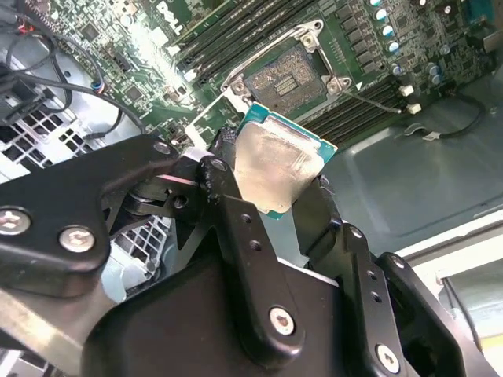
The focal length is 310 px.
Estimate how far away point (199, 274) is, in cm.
7.2
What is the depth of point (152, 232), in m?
0.352
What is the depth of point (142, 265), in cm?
31.5
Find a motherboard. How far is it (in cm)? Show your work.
Pixel: (344, 67)
Endpoints: (104, 73), (485, 73)
Size in pixels = 485 − 104 = 381 px
True size ≈ 34.0 cm
Distance = focal length × true size ÷ size in pixels = 310 × 34.0 ÷ 381 = 27.7 cm
